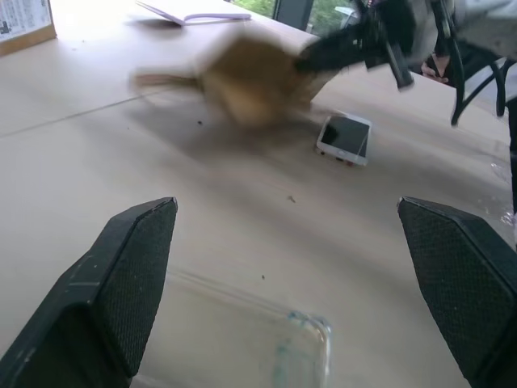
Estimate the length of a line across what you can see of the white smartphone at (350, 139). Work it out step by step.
True span ≈ 5.3 cm
Edges: (321, 131), (367, 144)
Apparent span = √((367 - 321)² + (144 - 131)²) = 48 px
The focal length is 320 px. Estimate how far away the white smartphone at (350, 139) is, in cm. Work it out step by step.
Depth = focal length · true span / apparent span = 320 · 5.3 / 48 = 35.3 cm
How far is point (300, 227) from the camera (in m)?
0.239
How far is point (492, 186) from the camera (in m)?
0.359
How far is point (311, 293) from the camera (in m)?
0.194
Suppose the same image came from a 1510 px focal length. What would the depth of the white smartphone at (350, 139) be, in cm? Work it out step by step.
Depth = focal length · true span / apparent span = 1510 · 5.3 / 48 = 166.7 cm
